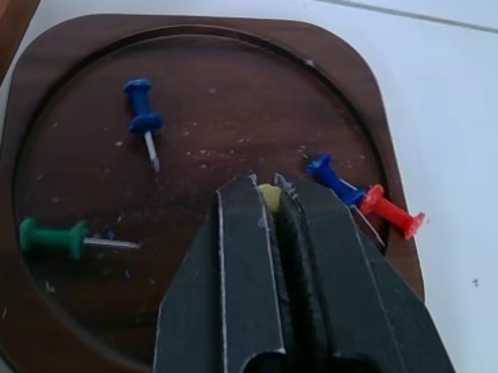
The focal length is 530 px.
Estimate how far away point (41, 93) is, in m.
0.13
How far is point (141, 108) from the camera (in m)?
0.14
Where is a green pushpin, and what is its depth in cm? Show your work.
Location: (35, 238)
Edge pixels: (20, 236), (139, 245)
Size in pixels = √((139 - 20)² + (245 - 236)²) = 119 px
Real size ≈ 2.6 cm
Distance from the camera = focal length · real size / size in pixels = 530 · 2.6 / 119 = 11.6 cm
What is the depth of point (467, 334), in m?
0.12
